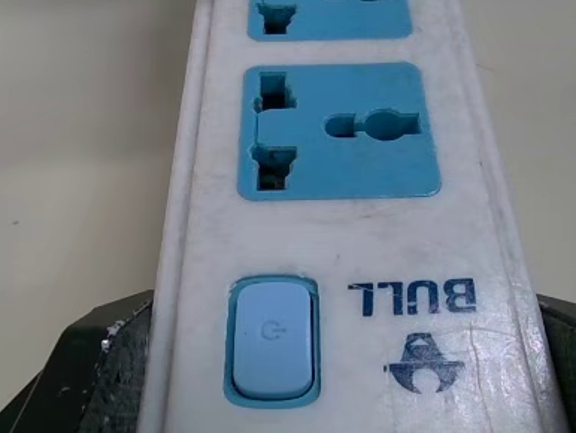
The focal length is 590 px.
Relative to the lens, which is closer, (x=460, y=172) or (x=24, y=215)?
(x=460, y=172)

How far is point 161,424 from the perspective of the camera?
0.07 m

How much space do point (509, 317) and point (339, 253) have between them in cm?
2.5

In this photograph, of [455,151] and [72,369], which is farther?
[455,151]

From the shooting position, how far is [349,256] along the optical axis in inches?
3.39

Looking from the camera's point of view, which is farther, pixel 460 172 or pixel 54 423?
pixel 460 172

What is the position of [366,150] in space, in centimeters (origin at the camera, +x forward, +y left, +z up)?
(9.9, -1.3, 1.1)

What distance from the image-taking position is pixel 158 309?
0.08 m

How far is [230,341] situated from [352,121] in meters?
0.05

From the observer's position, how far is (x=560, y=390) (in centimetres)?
7.6

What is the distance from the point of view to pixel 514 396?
2.88 inches

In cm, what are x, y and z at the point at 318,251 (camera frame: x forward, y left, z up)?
(8.7, -0.4, -0.5)

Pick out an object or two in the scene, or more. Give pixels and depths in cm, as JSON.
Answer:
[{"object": "blue button", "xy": [273, 341], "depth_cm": 7.5}]

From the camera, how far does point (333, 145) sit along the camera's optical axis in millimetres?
100

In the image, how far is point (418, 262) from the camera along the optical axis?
85 millimetres

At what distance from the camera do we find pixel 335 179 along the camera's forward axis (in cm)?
9.5

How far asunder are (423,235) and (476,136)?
20mm
